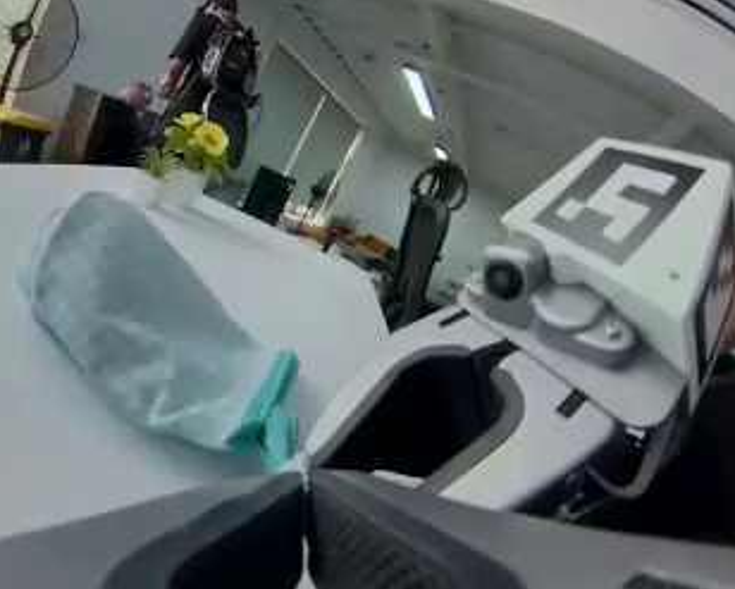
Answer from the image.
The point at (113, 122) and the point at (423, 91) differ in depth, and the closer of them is the point at (113, 122).
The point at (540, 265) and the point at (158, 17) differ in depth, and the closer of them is the point at (540, 265).
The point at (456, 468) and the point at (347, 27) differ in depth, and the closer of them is the point at (456, 468).
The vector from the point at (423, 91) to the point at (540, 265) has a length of 13.3 ft.
